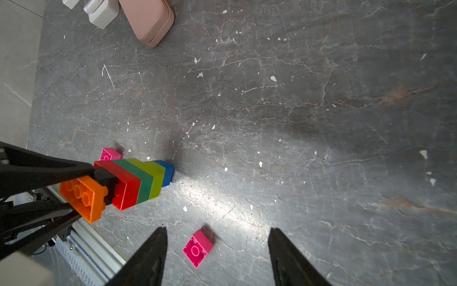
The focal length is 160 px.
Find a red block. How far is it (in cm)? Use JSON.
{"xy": [127, 187], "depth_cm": 18.0}
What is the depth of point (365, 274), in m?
0.168
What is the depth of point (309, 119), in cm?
18.9
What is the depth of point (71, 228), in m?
0.406
